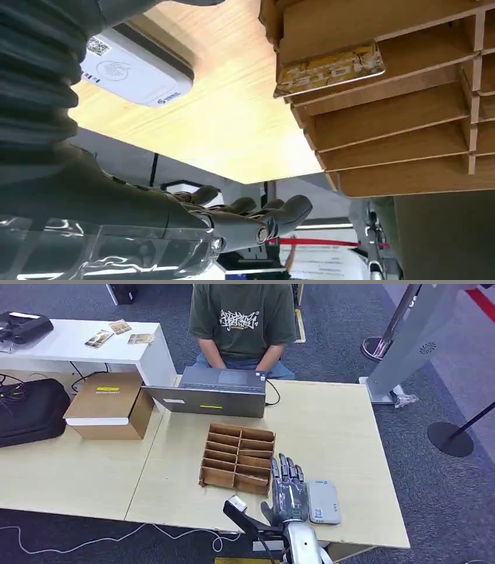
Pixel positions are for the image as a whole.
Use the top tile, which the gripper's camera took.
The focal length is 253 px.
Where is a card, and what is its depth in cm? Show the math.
Position in the image: (329, 68)
Edges: (276, 81), (382, 56)
Apparent span = sqrt((382 - 276)^2 + (81 - 56)^2) = 109 px
True span: about 5.5 cm
Depth = focal length * true span / apparent span = 253 * 5.5 / 109 = 12.8 cm
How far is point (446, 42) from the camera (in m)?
0.14
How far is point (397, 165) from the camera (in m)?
0.22
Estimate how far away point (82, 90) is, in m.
0.32
